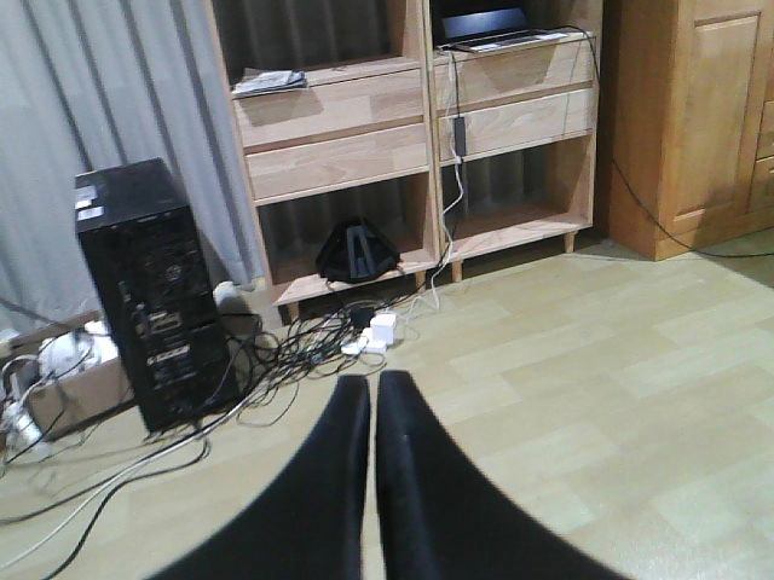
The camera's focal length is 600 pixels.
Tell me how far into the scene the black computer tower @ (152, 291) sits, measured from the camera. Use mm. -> 1432 millimetres or so.
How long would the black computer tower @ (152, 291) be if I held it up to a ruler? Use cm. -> Roughly 77.2 centimetres at its longest.
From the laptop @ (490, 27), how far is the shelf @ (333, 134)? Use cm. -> Around 65.9 centimetres.
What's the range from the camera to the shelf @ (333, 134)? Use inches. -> About 68.8 inches.
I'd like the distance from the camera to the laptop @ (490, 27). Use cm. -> That's 194.2 centimetres.
